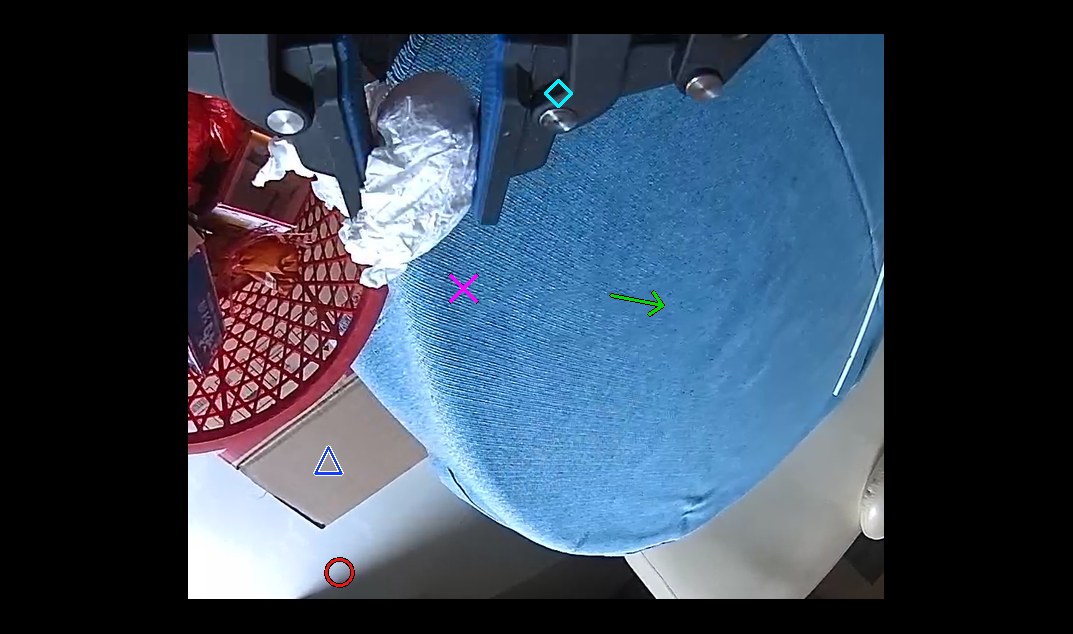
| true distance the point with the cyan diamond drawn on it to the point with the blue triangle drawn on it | 0.43 m |
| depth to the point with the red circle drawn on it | 1.11 m |
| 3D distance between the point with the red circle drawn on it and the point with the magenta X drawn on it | 1.27 m |
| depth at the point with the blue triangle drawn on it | 0.41 m |
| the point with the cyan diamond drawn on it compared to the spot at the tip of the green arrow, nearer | The point with the cyan diamond drawn on it |
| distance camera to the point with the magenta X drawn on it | 0.20 m |
